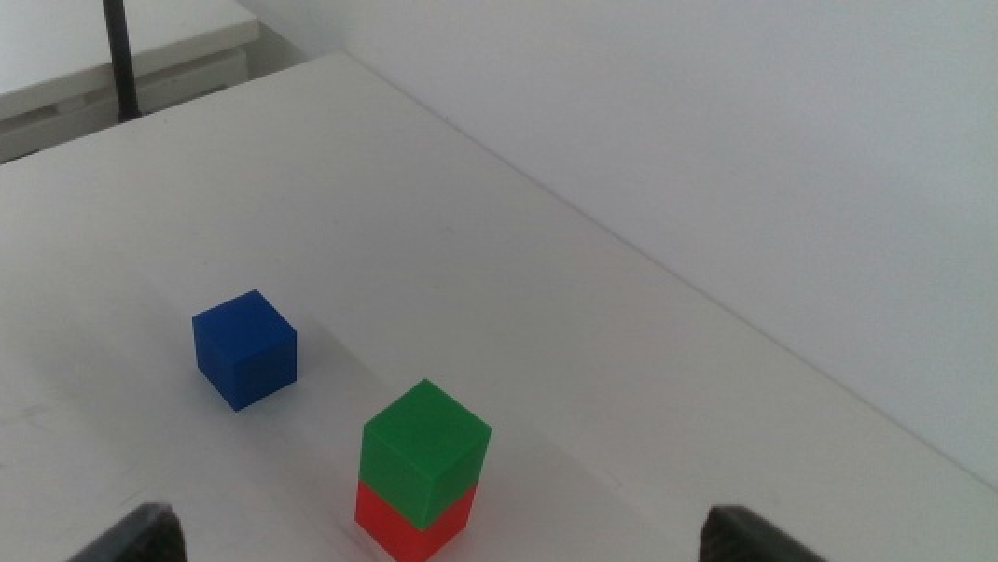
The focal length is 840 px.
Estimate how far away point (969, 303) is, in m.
0.537
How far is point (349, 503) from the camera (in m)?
0.531
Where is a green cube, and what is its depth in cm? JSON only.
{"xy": [424, 437], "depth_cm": 43.5}
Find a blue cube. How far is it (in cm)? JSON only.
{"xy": [245, 338], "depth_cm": 54.3}
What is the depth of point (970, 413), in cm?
56.8
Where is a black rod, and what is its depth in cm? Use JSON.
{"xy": [125, 99], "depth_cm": 84.1}
